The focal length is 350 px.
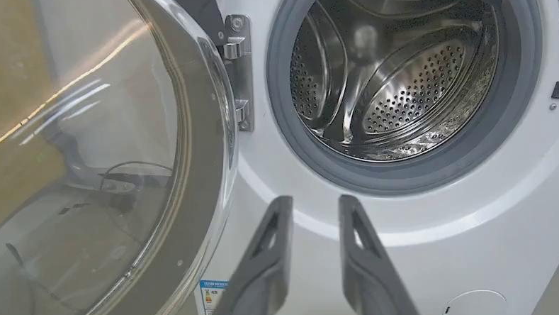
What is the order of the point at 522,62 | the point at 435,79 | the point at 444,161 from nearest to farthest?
1. the point at 522,62
2. the point at 444,161
3. the point at 435,79

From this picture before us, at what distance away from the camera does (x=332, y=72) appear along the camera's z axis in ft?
2.61

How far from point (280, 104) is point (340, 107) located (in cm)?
40.9

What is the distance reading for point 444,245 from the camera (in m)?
0.50

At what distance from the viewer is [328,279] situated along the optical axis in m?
0.55

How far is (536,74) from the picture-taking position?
0.40 meters

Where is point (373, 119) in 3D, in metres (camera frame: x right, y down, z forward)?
(0.226, -0.092, 0.829)

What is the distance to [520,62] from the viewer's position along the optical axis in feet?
1.30

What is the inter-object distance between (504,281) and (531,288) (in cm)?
5.7

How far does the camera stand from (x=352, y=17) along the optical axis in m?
0.75

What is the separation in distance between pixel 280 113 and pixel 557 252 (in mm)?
486

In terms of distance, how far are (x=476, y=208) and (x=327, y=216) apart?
8.89 inches

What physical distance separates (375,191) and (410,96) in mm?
368

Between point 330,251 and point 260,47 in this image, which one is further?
point 330,251

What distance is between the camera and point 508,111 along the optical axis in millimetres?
424

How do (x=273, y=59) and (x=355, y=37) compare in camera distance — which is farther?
(x=355, y=37)

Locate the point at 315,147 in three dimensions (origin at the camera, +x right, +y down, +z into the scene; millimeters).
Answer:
(50, -12, 480)

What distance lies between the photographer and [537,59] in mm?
390

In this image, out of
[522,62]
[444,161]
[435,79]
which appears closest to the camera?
[522,62]

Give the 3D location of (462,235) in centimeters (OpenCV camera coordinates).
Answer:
(27.7, 11.8, 48.8)

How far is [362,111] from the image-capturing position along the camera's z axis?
0.83m

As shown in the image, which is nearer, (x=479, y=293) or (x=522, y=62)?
(x=522, y=62)

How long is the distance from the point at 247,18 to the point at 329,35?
1.290 feet
